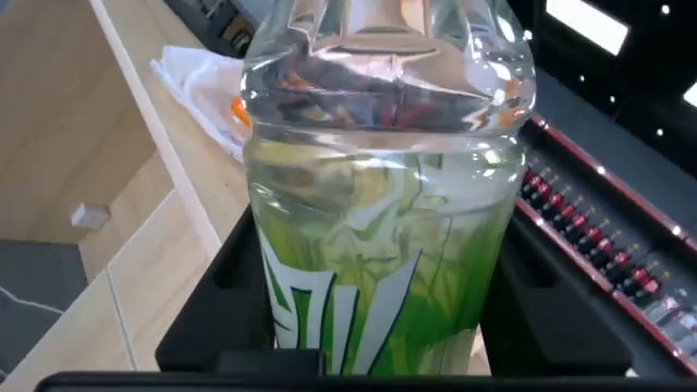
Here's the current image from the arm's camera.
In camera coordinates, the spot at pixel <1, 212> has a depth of 107.5 centimeters.
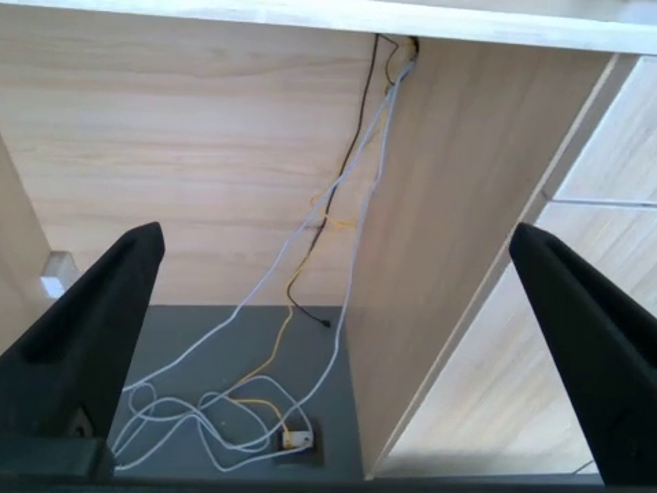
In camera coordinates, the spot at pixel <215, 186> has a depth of 98.2 centimeters.
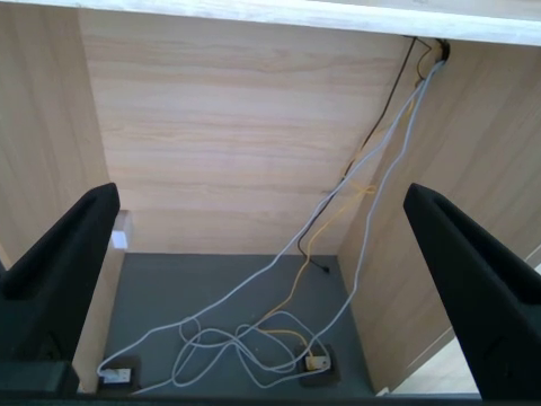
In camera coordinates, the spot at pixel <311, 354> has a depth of 109.1 centimeters.
